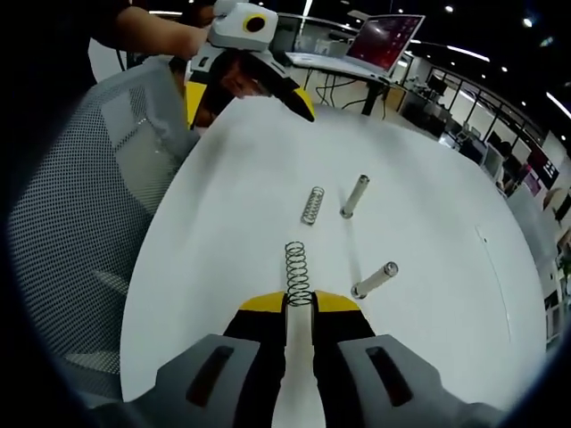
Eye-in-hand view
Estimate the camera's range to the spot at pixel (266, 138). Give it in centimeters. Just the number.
32.0
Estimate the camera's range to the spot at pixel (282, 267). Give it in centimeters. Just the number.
16.9
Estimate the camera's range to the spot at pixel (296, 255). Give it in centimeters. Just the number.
17.9
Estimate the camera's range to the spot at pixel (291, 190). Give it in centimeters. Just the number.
23.9
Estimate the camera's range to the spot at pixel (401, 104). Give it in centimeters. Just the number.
345.4
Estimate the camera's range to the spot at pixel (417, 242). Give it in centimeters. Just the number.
21.3
